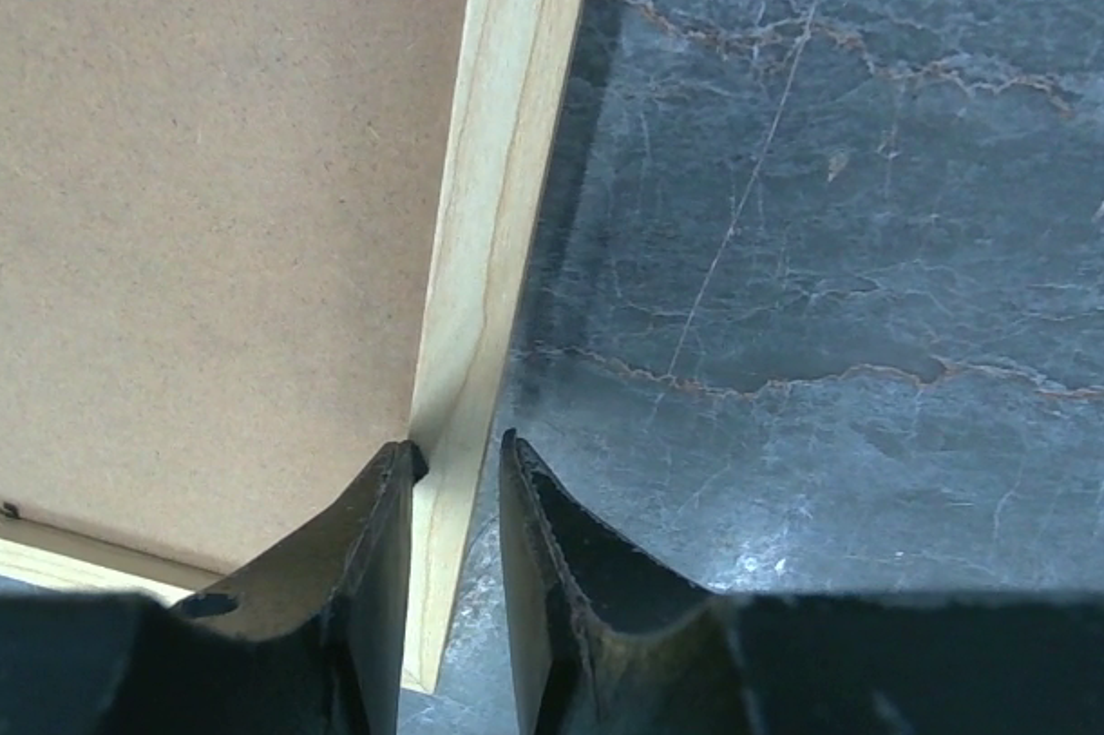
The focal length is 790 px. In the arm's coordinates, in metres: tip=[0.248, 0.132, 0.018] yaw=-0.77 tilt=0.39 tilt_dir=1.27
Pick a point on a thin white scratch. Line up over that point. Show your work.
Thin white scratch: pixel (804, 37)
Where the gripper would land: (459, 439)
Offset right in the image ≈ 0.051 m
Offset up in the image ≈ 0.074 m
Image right, in the arm's axes = (cos(yaw), sin(yaw)) = (cos(-0.77), sin(-0.77)) = (0.718, -0.696)
Image up, in the arm's axes = (-sin(yaw), cos(yaw)) = (0.696, 0.718)
Move = offset right × image right + offset up × image up = 0.051 × (0.718, -0.696) + 0.074 × (0.696, 0.718) = (0.088, 0.018) m
New position = tip + move = (0.248, 0.132) + (0.088, 0.018) = (0.336, 0.150) m
Distance to move = √(0.088² + 0.018²) = 0.090 m
Lined up already (within 0.02 m)? 0.090 ≥ 0.02, so no
